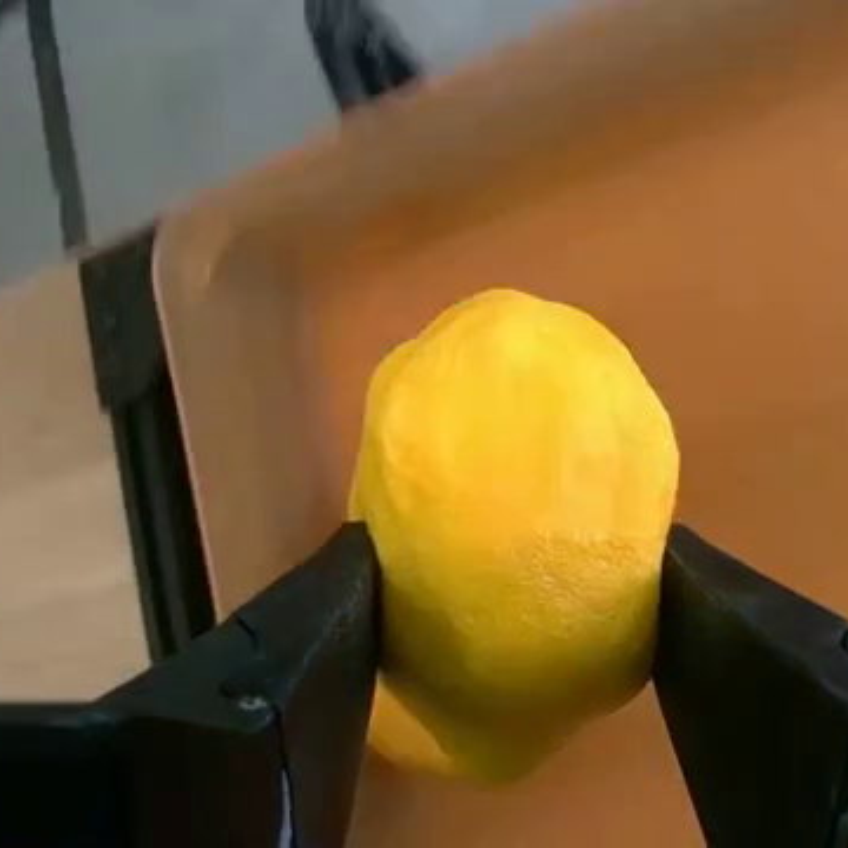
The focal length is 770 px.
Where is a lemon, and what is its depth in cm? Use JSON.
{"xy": [514, 486], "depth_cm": 9.4}
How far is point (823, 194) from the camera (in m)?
0.204
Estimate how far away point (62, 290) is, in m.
0.301
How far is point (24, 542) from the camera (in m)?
0.303
